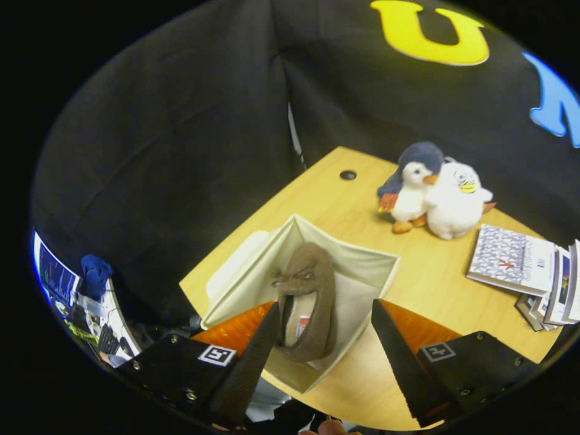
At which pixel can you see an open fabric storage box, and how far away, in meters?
(350, 258), 0.305 meters

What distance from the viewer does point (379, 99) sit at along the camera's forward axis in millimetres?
498

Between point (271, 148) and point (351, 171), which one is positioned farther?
point (271, 148)

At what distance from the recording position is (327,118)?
0.751m

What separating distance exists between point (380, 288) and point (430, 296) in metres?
0.114

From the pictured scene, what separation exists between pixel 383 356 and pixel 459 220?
1.163ft

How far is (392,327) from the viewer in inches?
3.57

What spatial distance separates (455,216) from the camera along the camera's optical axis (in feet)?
1.048

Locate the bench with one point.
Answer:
(350, 206)

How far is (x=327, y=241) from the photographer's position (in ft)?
1.001

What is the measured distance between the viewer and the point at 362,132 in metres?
0.663

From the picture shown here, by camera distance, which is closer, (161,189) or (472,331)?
(472,331)

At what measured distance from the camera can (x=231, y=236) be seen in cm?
54.9

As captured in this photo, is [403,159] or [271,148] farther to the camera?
[271,148]

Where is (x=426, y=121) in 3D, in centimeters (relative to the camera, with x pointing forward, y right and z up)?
(42.3, 37.3, 32.9)

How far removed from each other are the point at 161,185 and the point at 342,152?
73.9 centimetres

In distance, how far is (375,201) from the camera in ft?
1.735

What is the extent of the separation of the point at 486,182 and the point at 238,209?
3.330ft

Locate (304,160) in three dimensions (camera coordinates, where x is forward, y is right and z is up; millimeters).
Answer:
(1098, 74, 368)
